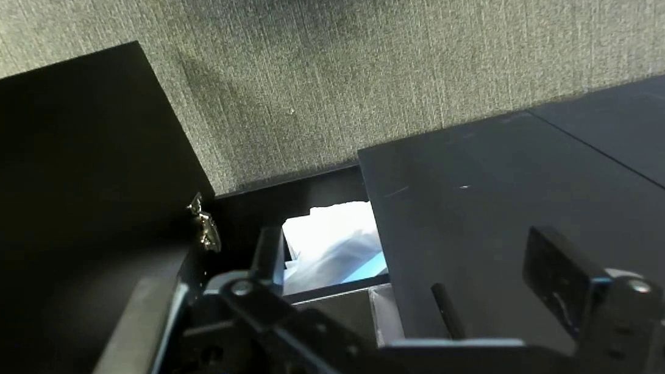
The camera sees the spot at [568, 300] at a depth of 5.3 inches.
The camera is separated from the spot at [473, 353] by 3.7 inches.
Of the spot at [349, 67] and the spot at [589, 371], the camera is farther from the spot at [349, 67].
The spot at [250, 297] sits 4.3 inches from the camera.
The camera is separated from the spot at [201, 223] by 31.3 inches.
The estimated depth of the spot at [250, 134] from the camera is 38.3 inches.
